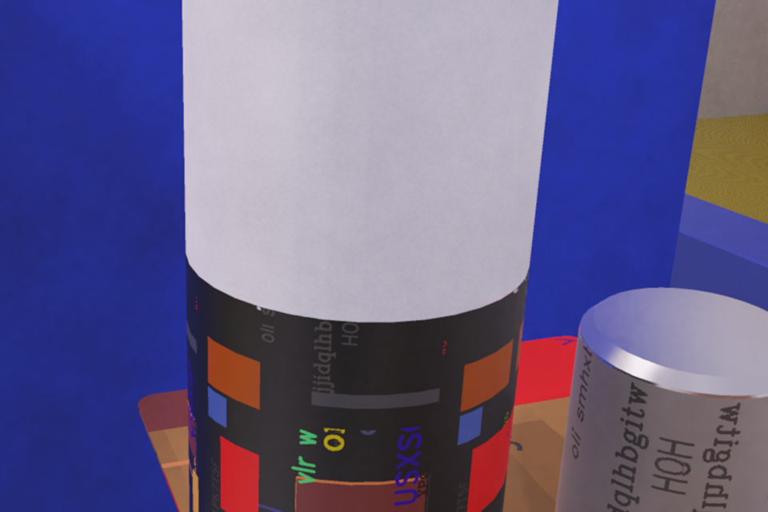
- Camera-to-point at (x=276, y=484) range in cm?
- ~26.8 centimetres
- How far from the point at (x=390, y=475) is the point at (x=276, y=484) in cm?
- ~2.8 centimetres
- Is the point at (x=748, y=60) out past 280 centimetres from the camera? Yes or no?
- yes
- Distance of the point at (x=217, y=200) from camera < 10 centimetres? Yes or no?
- no
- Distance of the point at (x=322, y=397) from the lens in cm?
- ~25.6 centimetres
